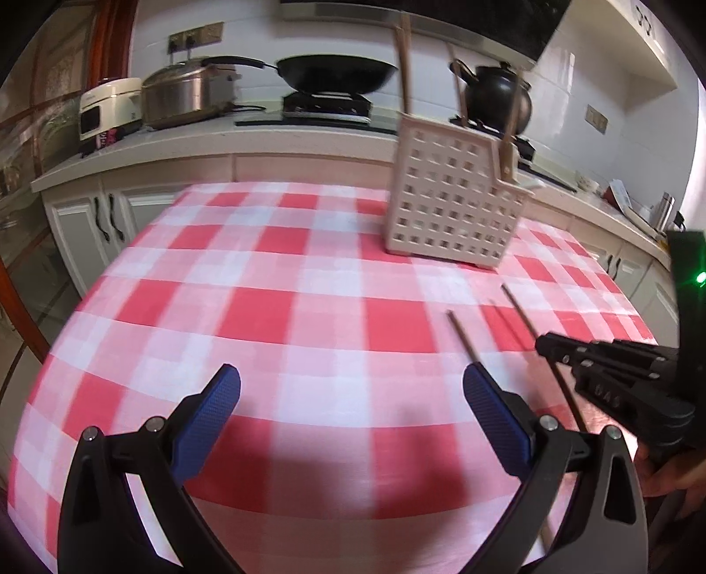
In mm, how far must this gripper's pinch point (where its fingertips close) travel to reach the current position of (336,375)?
48

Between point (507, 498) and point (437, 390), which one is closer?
point (507, 498)

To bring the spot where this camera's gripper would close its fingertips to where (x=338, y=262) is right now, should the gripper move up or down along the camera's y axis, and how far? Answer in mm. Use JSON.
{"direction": "up", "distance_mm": 63}

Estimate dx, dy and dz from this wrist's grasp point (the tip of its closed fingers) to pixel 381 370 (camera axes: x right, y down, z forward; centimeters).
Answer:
(2.0, 2.0, 4.9)

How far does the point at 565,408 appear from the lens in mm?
157

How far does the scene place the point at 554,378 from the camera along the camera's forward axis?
0.592 ft

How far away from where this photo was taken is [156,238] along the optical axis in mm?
274

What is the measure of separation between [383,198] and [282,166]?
0.180 meters

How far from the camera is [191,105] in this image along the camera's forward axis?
0.498 metres

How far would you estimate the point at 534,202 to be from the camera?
0.444m

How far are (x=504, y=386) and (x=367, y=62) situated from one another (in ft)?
2.043

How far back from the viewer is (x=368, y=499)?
0.113 meters

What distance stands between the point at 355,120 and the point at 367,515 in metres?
0.665

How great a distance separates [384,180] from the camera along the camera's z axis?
438 mm

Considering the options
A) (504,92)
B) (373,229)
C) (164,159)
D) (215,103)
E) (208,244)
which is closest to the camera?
(208,244)

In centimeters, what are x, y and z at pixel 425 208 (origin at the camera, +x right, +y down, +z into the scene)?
(7.3, -8.1, 25.6)

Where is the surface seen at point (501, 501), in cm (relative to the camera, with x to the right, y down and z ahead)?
(9.0, 12.7, 10.8)

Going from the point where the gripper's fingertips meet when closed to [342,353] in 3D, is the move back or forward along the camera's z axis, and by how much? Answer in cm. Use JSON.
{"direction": "forward", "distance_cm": 5.6}

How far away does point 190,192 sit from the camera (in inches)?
15.31

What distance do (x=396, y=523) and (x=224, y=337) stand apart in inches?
6.58

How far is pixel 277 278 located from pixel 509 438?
21.7cm

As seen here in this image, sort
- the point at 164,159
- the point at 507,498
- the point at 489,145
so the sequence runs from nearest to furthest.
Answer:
the point at 507,498, the point at 489,145, the point at 164,159

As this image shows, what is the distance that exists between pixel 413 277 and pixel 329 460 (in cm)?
18.8

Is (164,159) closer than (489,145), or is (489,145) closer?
(489,145)

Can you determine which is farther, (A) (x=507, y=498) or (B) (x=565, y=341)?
(B) (x=565, y=341)

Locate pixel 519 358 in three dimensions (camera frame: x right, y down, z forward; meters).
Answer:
(0.143, 0.058, 0.196)

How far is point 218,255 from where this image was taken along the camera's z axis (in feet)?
0.848
